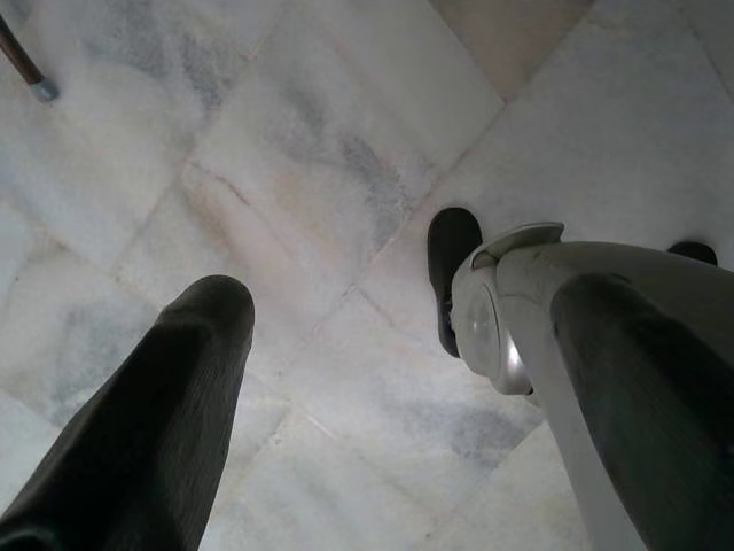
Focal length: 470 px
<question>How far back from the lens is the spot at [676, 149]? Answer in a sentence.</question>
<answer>The camera is separated from the spot at [676, 149] by 549 mm.</answer>
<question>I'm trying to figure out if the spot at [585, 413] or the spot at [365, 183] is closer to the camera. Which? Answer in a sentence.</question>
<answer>Of the spot at [585, 413] and the spot at [365, 183], the camera is closer to the spot at [585, 413].</answer>
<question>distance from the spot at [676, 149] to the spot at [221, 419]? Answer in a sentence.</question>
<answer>The spot at [221, 419] lies at a distance from the spot at [676, 149] of about 632 mm.</answer>
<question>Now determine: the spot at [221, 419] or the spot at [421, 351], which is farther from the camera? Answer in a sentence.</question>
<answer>Out of the spot at [221, 419] and the spot at [421, 351], the one further from the camera is the spot at [421, 351].</answer>
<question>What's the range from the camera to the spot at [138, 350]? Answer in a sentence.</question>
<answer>The distance between the lens and the spot at [138, 350] is 70 mm.</answer>
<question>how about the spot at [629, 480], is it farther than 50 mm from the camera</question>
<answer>yes</answer>
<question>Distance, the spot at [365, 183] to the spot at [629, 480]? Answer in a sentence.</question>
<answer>As the crow flies, the spot at [365, 183] to the spot at [629, 480] is 528 mm.</answer>
